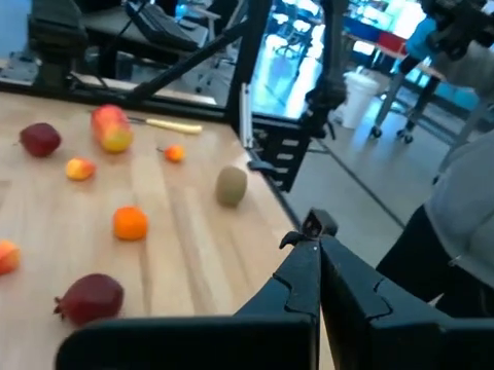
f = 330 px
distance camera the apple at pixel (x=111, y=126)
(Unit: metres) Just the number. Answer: 0.529
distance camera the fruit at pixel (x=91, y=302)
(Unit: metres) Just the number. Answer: 0.276
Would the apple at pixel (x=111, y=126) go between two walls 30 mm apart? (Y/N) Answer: N.
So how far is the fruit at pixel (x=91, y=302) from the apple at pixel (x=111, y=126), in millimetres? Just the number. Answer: 338
